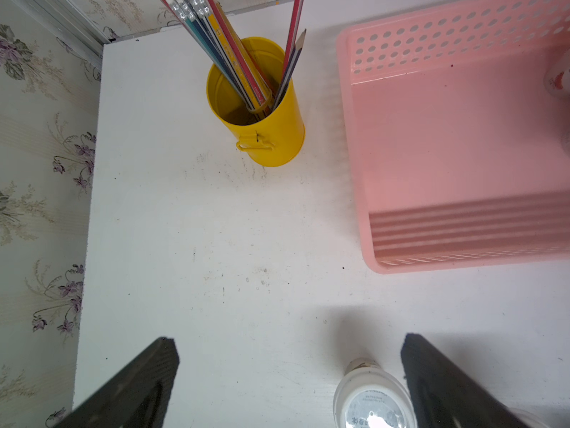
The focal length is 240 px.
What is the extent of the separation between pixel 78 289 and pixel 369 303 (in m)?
0.473

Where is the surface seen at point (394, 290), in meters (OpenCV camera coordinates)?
(0.132, 0.086, 0.287)

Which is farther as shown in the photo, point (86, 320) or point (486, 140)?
point (86, 320)

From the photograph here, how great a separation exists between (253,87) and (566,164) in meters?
0.366

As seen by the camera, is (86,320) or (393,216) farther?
(86,320)

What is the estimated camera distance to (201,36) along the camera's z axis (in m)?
0.213

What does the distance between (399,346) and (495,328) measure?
103 millimetres

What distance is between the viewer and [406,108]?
314 millimetres

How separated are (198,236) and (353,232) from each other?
0.713 feet

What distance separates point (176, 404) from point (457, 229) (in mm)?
409

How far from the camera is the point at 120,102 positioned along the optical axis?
0.416 m

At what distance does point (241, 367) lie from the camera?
0.310 metres

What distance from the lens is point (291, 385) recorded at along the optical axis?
29.5cm

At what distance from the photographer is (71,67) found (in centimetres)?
43.5

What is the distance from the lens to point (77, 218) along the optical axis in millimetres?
425

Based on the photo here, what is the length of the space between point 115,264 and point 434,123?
489 mm

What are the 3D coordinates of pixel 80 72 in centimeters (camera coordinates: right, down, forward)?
(-37.7, -24.6, 44.9)

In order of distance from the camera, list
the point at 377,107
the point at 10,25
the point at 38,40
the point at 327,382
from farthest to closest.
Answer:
the point at 38,40, the point at 10,25, the point at 377,107, the point at 327,382

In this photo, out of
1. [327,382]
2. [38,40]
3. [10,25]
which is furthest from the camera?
[38,40]

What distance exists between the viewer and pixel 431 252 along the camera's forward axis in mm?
284

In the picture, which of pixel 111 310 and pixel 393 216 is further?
pixel 111 310

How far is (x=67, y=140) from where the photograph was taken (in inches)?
16.55

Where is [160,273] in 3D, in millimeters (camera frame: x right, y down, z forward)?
(-179, 80, 353)
